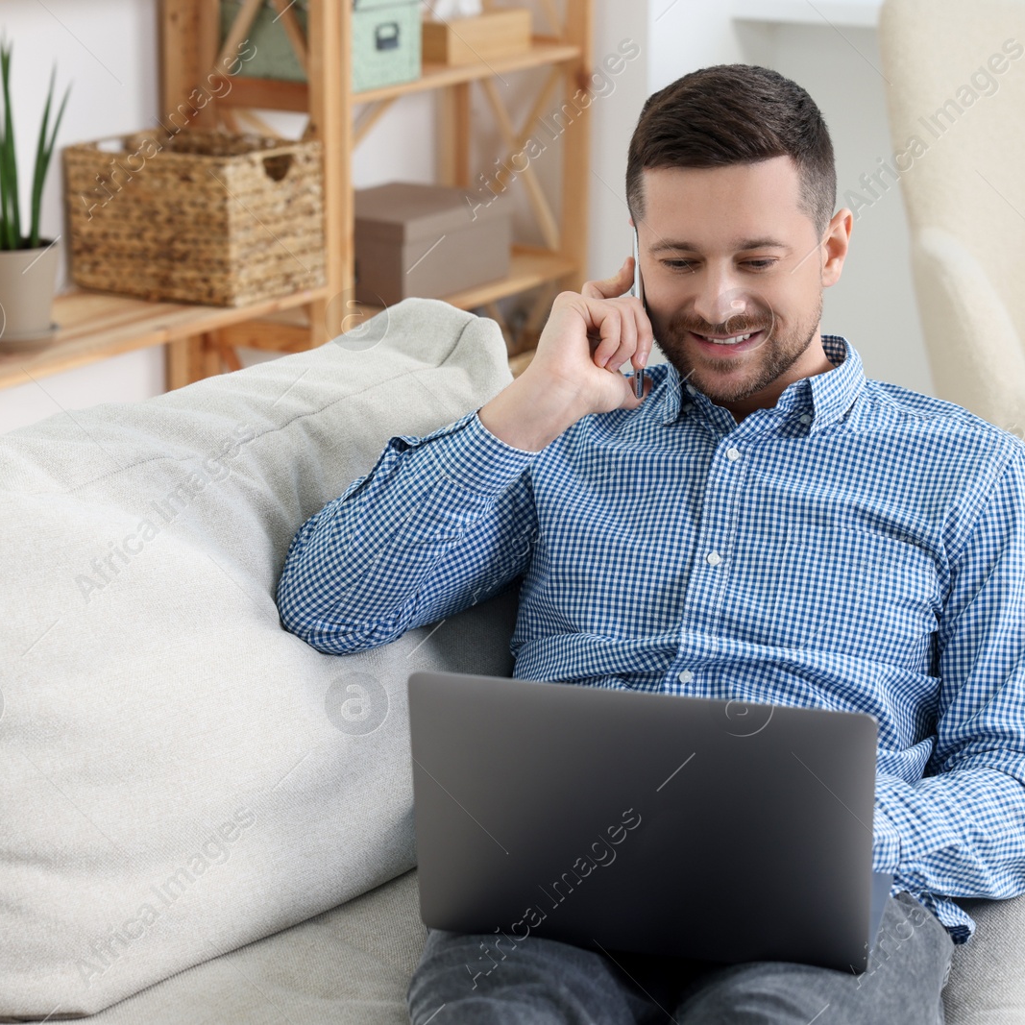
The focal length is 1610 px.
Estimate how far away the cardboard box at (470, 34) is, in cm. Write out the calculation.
Opposite edges: (422, 45), (531, 31)
True size ~ 22.1 cm
Size in pixels = sqrt((531 - 422)**2 + (45 - 31)**2) = 110 px
Depth = focal length * true size / size in pixels = 1610 * 22.1 / 110 = 323.5 cm
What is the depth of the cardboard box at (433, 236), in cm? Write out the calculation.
Opposite edges: (354, 241), (511, 241)
True size ~ 30.2 cm
Size in pixels = 511 - 354 = 157 px
Depth = focal length * true size / size in pixels = 1610 * 30.2 / 157 = 309.7 cm
